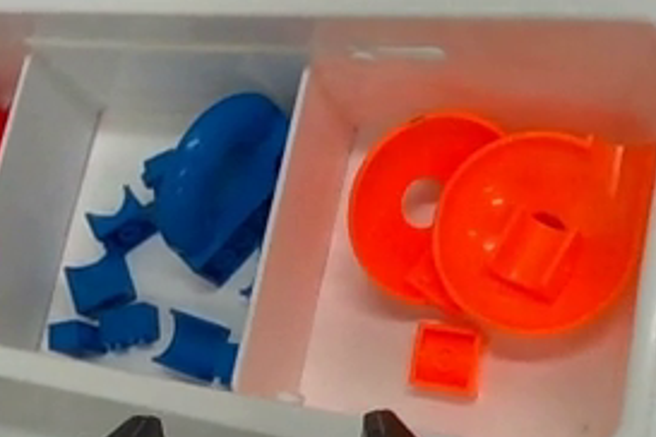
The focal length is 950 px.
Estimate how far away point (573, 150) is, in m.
0.22
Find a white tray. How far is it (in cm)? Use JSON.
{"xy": [106, 75], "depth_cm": 27.0}
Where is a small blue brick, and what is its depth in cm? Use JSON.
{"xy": [75, 339], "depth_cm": 26.6}
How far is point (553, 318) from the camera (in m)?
0.22
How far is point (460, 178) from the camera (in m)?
0.23
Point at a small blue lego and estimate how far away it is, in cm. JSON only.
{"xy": [102, 286], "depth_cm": 27.3}
